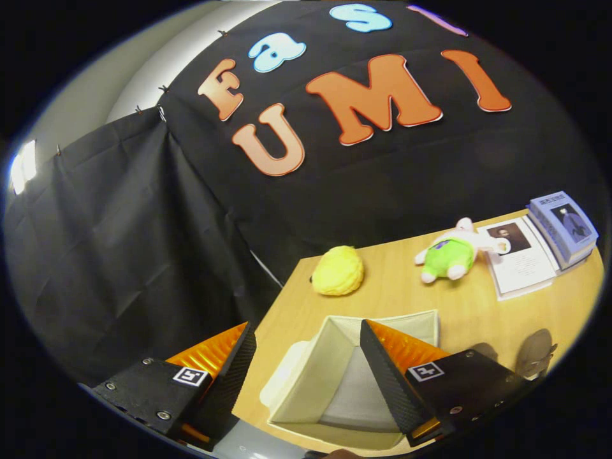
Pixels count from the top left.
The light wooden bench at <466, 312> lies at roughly 306 mm from the camera.
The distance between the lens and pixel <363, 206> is 729 mm.
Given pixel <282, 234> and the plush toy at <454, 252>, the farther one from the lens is pixel <282, 234>.
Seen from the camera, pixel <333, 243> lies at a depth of 880 mm.
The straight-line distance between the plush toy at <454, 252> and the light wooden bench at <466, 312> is 155 mm.
